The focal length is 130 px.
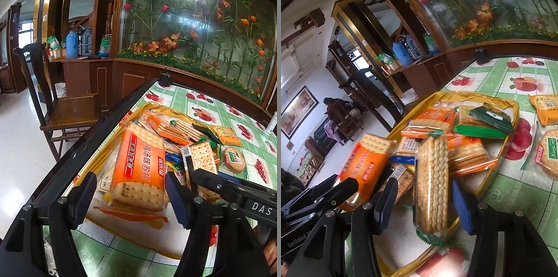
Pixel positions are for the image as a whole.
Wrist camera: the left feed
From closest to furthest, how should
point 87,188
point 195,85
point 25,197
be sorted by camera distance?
point 87,188
point 25,197
point 195,85

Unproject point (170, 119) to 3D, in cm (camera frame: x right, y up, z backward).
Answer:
(8.3, 4.8, -32.8)

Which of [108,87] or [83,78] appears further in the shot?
[108,87]

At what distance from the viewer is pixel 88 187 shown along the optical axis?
91 millimetres

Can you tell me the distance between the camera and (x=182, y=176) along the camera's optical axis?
182 millimetres

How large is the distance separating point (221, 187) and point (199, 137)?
12.9 cm

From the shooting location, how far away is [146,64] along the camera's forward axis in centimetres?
113.8

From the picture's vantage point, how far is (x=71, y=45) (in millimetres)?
1067

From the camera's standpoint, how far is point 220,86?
103.8 cm

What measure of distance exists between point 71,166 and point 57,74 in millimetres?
1947

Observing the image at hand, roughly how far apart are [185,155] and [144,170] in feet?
0.26

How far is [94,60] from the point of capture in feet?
3.69

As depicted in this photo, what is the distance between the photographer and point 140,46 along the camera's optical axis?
43.15 inches

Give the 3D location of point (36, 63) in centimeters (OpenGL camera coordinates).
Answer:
(-61.3, 46.4, -51.7)

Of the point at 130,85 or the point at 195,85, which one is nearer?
the point at 195,85

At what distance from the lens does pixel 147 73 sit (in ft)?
3.95

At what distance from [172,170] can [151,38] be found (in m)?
1.32

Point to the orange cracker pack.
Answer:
(140, 168)
